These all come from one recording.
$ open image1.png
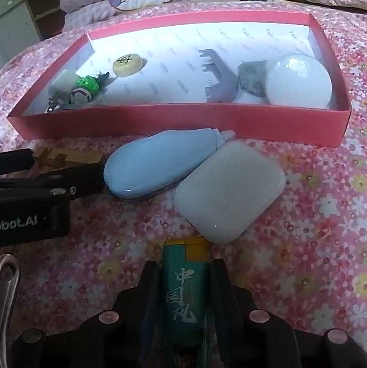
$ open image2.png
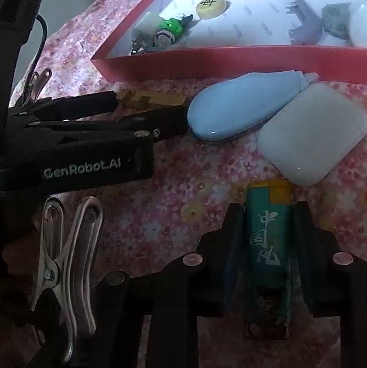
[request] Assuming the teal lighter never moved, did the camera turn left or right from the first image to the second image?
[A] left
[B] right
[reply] [A]
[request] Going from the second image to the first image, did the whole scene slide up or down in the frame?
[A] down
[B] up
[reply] [A]
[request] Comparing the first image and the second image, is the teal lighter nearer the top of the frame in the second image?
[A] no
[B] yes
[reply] [B]
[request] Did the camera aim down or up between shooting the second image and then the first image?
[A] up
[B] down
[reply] [A]
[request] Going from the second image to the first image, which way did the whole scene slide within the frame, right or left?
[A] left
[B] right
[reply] [A]
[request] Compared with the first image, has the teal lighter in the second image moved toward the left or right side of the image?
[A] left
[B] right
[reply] [B]
